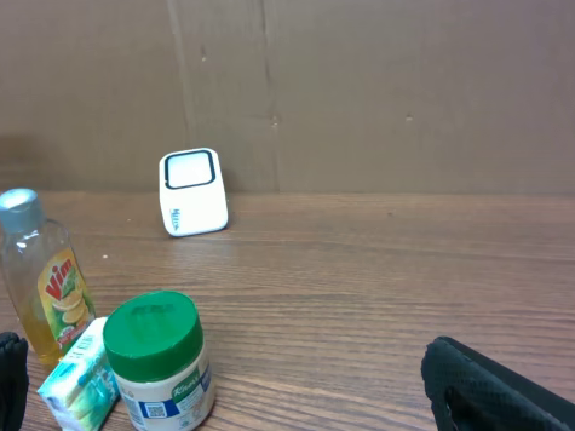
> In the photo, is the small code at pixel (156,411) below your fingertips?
yes
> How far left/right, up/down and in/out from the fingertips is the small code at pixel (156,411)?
left by 2.1 inches; down by 6.2 inches; forward by 4.3 inches
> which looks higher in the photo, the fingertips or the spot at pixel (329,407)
the fingertips
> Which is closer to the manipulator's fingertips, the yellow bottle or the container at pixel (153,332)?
the container
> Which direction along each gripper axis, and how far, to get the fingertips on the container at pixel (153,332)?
left by 2.2 inches; down by 4.3 inches; forward by 5.1 inches
